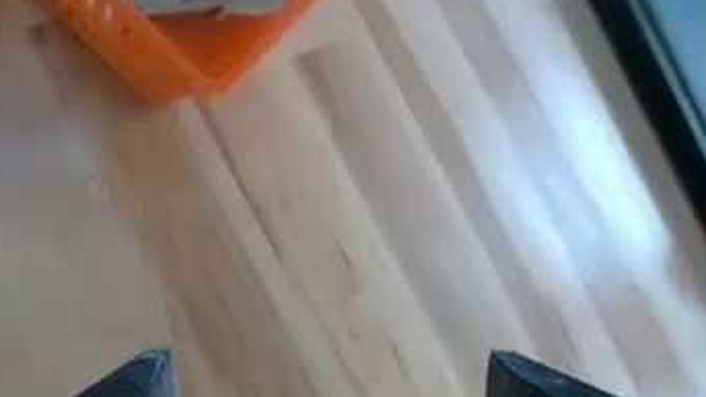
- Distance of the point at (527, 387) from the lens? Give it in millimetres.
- 93 mm.
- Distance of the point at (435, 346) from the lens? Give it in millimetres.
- 271 mm.
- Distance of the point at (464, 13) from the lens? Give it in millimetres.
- 326 mm.
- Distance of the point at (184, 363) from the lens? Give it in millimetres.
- 217 mm.
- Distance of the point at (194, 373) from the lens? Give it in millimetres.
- 218 mm.
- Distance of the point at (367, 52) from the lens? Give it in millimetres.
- 291 mm.
